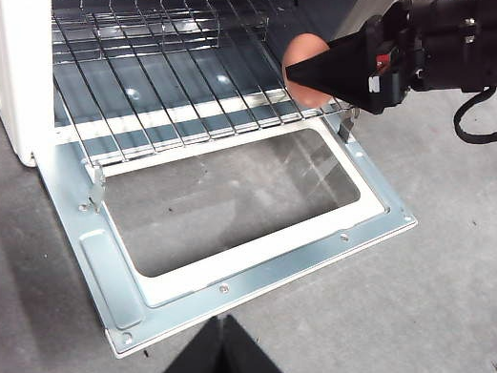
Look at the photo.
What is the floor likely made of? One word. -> Concrete
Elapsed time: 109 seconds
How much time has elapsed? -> 109 seconds have elapsed.
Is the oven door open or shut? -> Wide open
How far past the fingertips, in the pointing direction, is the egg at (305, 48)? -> 277 mm
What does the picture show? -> A black robot gripper holds a brown egg over the wire rack of a small toaster oven with its glass door lowered.
